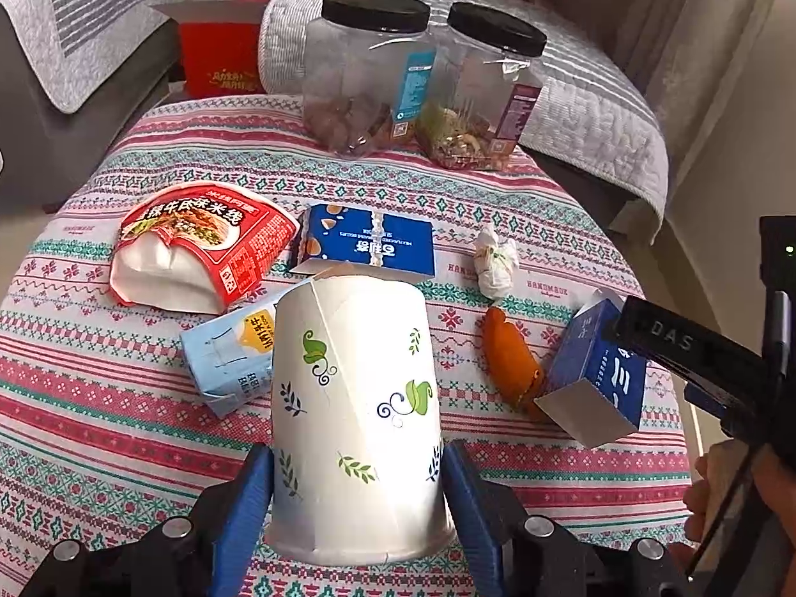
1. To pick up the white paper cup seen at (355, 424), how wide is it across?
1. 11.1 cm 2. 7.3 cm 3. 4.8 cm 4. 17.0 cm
3.
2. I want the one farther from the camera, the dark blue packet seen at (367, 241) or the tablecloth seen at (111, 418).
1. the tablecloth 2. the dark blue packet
2.
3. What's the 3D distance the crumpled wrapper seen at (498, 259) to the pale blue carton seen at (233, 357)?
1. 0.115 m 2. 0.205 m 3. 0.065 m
2.
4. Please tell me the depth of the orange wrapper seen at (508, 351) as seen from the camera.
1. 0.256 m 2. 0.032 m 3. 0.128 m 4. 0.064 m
1.
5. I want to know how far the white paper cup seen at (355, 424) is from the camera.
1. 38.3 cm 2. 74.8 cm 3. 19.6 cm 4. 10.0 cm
4.
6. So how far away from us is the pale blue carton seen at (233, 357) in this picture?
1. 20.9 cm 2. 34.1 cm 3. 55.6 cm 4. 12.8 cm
1.
